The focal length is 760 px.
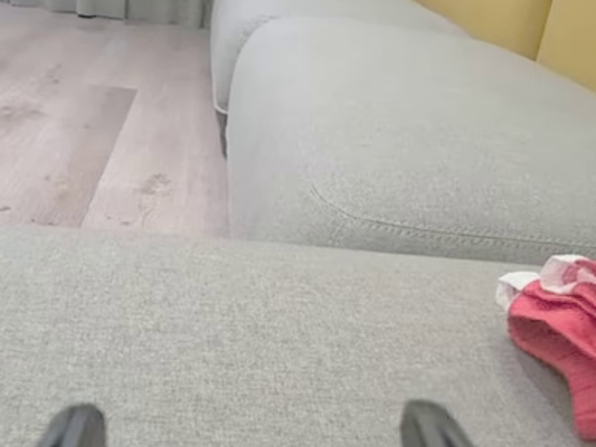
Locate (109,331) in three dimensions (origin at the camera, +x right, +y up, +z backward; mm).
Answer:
(-77, -43, -300)

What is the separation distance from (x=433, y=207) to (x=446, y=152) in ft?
0.345

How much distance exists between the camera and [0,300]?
31.7cm

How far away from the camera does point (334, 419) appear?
263mm

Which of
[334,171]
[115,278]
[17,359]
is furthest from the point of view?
[334,171]

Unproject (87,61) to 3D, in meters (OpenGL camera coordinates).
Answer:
(-0.720, 0.544, -2.669)

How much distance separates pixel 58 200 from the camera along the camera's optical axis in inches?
57.16

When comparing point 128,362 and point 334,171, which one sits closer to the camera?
point 128,362

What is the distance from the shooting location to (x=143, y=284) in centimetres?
35.2

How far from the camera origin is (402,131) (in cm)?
78.7

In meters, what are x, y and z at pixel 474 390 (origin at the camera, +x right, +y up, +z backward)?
(0.069, -0.065, -0.294)

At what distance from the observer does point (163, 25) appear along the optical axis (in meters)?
3.609

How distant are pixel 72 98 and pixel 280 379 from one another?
202.6cm

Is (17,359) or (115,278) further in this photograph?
(115,278)

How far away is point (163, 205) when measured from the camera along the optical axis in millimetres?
1521

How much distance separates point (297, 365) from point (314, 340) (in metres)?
0.024

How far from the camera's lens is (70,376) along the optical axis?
0.871 ft

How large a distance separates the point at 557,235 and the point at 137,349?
452 mm

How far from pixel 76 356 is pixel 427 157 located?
49.6cm

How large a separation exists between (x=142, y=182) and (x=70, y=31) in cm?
172.5

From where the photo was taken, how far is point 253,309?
338 millimetres

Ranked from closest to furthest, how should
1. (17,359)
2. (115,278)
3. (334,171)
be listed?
(17,359)
(115,278)
(334,171)
